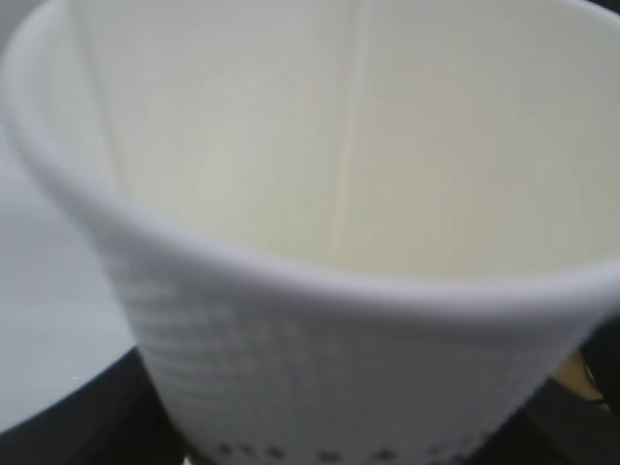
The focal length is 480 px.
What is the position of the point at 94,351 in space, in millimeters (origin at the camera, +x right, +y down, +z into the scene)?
(-104, 65, 232)

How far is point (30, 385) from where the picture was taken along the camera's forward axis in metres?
0.21

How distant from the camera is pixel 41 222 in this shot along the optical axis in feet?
0.99

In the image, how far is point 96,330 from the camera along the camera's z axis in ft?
0.79

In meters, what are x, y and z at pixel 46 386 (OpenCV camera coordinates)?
(-0.118, 0.076, 0.215)

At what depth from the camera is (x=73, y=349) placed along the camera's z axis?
23.2cm

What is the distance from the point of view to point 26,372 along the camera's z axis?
21.9 centimetres

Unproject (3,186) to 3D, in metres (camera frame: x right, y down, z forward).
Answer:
(-0.209, -0.020, 0.328)

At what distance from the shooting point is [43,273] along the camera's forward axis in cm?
26.9

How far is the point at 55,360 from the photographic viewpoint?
0.742 ft

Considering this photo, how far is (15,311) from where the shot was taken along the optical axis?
0.24m

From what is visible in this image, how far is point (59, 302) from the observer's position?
0.833 ft
